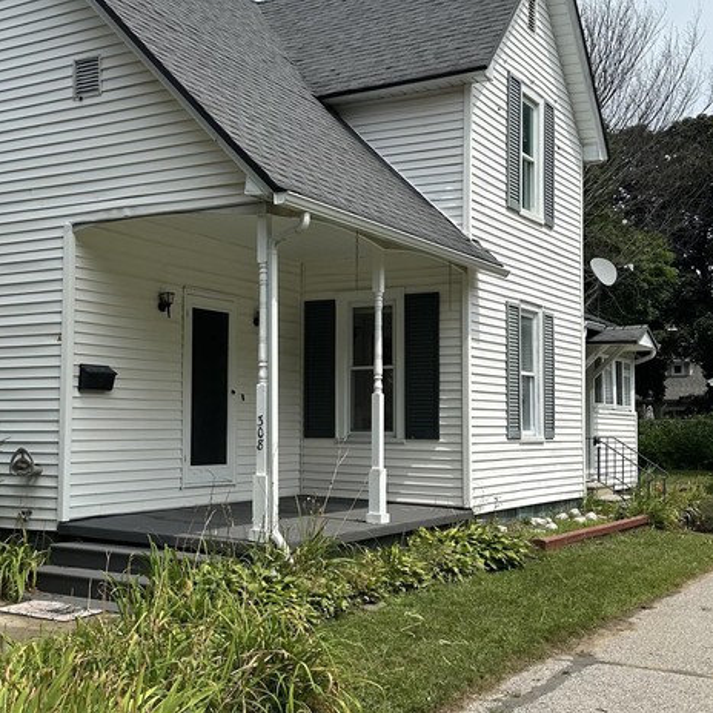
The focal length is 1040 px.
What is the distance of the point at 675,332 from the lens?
39.0m

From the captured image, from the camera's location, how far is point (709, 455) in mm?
29914

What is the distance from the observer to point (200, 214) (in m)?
8.94

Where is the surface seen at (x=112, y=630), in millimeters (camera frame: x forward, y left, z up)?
(5248, 1240, -1398)

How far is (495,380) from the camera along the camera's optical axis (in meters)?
11.9

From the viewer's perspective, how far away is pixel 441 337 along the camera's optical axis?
1134 centimetres

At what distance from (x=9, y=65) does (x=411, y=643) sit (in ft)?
22.2

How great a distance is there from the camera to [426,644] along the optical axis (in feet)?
21.9

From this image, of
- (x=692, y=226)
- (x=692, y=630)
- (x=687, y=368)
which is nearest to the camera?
(x=692, y=630)

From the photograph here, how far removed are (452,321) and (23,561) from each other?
5152mm

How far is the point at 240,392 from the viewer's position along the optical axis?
444 inches

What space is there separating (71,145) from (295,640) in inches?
231

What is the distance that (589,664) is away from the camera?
6.80 metres

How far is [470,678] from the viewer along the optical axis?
6.12 m

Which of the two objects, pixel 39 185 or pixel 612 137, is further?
pixel 612 137

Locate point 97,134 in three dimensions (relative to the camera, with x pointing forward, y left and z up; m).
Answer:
(9.28, 2.35, 2.02)

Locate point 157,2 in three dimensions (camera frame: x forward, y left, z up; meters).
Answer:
(10.50, 2.03, 3.62)

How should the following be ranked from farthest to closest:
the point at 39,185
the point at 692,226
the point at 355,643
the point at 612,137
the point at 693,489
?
the point at 692,226 → the point at 612,137 → the point at 693,489 → the point at 39,185 → the point at 355,643

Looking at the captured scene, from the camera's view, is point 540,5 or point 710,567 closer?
point 710,567

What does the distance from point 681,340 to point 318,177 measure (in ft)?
106

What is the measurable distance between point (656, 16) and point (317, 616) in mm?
25054

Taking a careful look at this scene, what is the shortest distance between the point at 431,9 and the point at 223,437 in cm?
616

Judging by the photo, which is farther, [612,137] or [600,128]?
[612,137]
